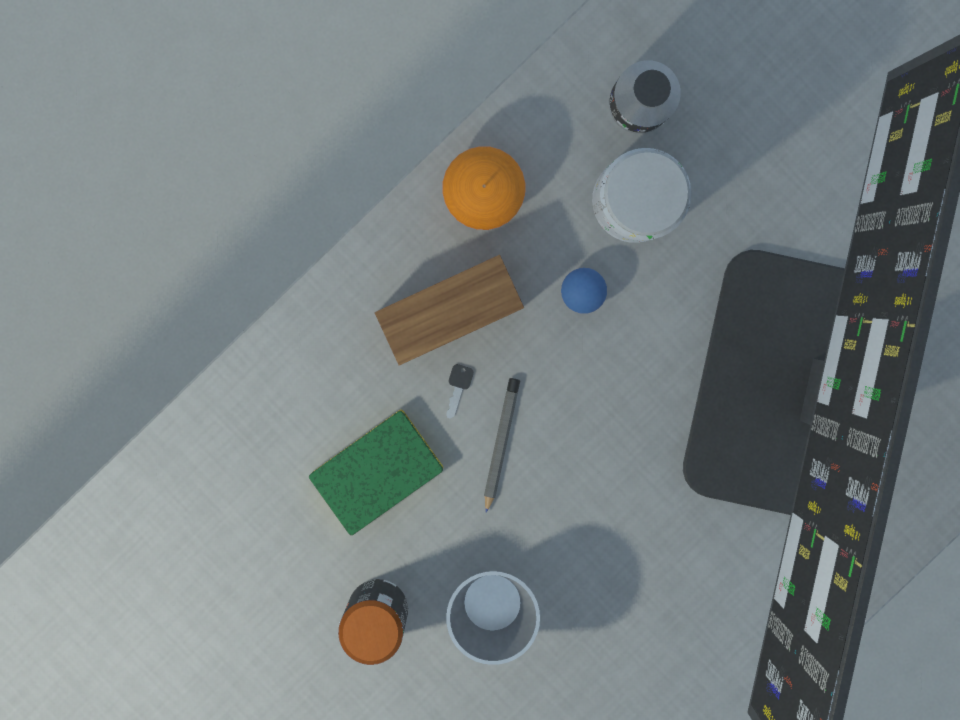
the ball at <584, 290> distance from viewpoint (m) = 1.81
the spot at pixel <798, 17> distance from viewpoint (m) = 1.84
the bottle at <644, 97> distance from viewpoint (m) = 1.71
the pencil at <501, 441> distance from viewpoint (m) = 1.84
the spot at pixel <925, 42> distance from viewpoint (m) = 1.84
